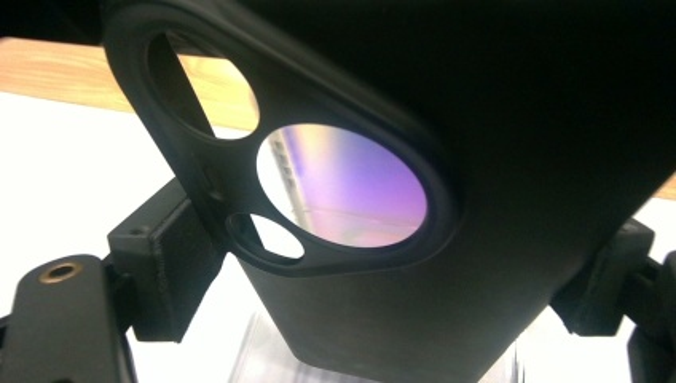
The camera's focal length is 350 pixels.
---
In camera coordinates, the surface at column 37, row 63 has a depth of 43.3 cm.
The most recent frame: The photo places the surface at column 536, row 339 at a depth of 17.6 cm.
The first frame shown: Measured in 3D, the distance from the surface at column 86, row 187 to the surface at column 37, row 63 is 27.3 cm.
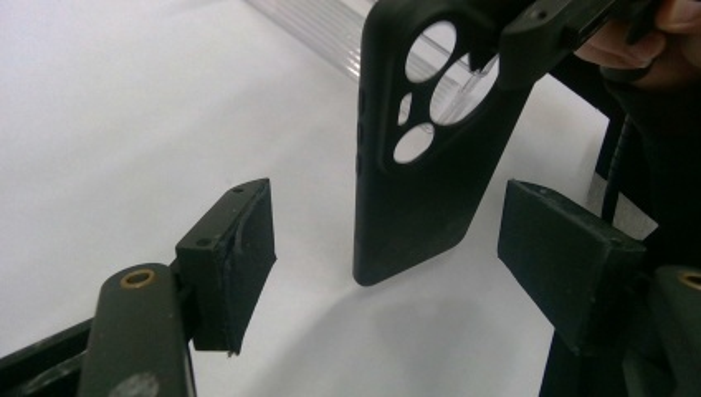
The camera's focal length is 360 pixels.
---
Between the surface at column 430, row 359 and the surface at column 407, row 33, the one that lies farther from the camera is the surface at column 430, row 359.
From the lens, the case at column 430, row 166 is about 15.0 cm away.
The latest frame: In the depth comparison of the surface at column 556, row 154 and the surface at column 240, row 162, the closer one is the surface at column 240, row 162.
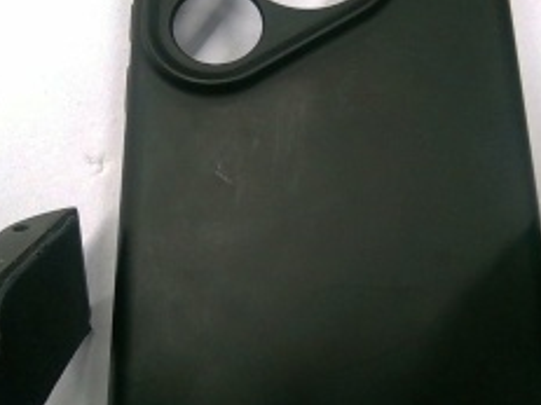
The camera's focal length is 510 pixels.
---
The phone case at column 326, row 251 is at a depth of 8.2 cm.
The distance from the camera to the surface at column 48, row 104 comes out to 11.0 cm.
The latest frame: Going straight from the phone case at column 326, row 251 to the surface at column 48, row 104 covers 7.0 cm.
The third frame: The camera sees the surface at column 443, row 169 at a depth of 9.5 cm.
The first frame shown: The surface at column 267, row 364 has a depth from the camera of 19.1 cm.
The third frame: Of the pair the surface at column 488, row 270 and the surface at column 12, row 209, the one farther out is the surface at column 12, row 209.
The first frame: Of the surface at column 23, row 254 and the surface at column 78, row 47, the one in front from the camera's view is the surface at column 23, row 254.
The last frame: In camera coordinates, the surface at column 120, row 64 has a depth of 11.3 cm.
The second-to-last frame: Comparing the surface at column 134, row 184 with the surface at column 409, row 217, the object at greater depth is the surface at column 134, row 184.
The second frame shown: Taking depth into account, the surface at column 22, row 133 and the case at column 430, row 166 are 23.8 cm apart.
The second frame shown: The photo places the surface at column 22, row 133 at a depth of 21.2 cm.
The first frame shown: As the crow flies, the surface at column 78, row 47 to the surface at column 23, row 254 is 30.1 cm.
